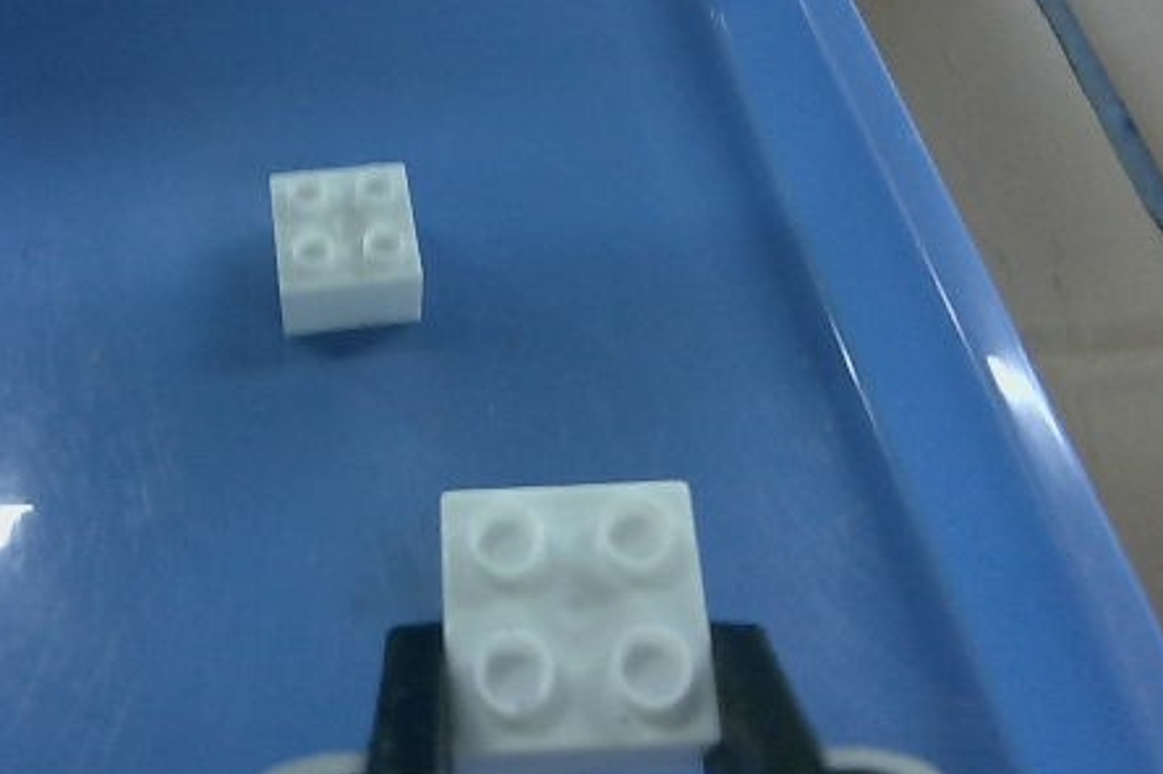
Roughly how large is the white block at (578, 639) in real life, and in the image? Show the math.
Actual size ≈ 3.2 cm
Opposite edges: (569, 488), (587, 772)
Size in the image = sqrt((587 - 569)^2 + (772 - 488)^2) = 285 px
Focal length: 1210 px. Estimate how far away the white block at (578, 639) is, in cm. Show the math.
Distance = focal length * actual size / size in the image = 1210 * 3.2 / 285 = 13.6 cm
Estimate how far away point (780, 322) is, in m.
0.29
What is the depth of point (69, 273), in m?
0.29
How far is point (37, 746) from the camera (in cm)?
22.7
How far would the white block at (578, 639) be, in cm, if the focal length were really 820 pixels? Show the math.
Distance = focal length * actual size / size in the image = 820 * 3.2 / 285 = 9.2 cm
